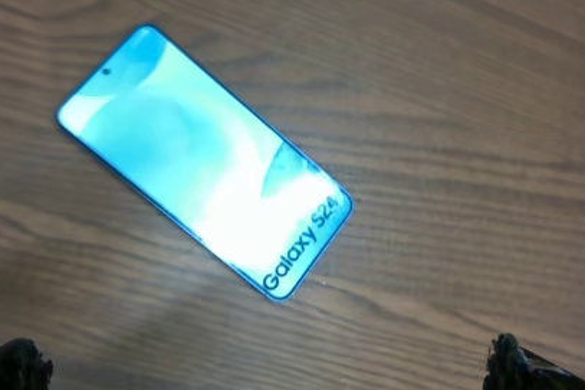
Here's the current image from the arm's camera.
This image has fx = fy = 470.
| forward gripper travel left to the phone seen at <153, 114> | 17.1 cm. |
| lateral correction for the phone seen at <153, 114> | Left. |
